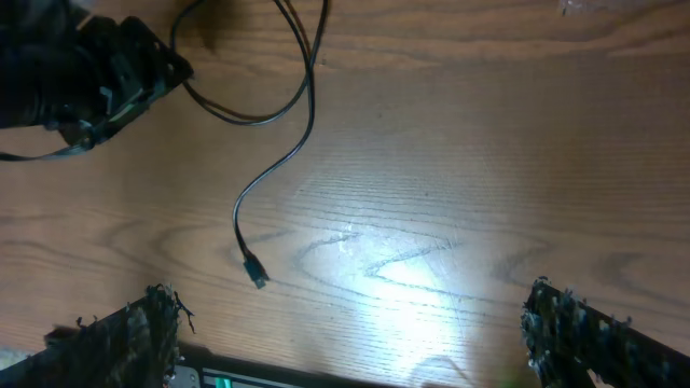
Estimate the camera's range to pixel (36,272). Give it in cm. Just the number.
56.3

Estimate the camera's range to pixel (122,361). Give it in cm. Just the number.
7.5

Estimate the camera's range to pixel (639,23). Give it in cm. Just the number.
29.0

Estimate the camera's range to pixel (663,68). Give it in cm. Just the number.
29.2

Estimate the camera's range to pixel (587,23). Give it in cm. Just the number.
29.9

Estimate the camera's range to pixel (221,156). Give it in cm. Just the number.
42.3

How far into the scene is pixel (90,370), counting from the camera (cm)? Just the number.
6.5

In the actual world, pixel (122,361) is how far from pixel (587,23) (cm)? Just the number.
38.9

